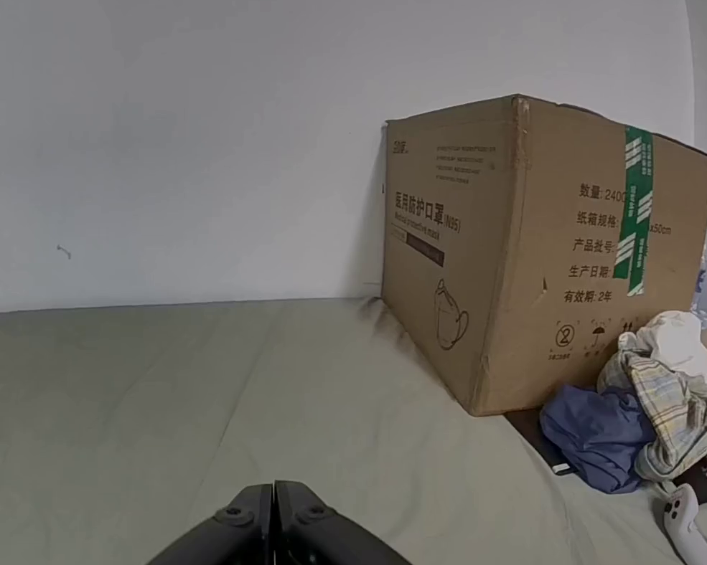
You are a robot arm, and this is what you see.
The spot at pixel (360, 234) sits 116.1 centimeters from the camera.
The offset in depth of the spot at pixel (300, 119) relative to the spot at pixel (382, 482) is 54.2 centimeters.
The distance between the camera and the spot at pixel (108, 407) comes out to 57.1 centimeters.
The estimated depth of the spot at pixel (258, 214) from the camera is 107.8 centimeters.
The estimated depth of the spot at pixel (323, 308) from the camera is 108.1 centimeters.
The distance between the lens and the spot at pixel (95, 269) is 100.5 centimeters.
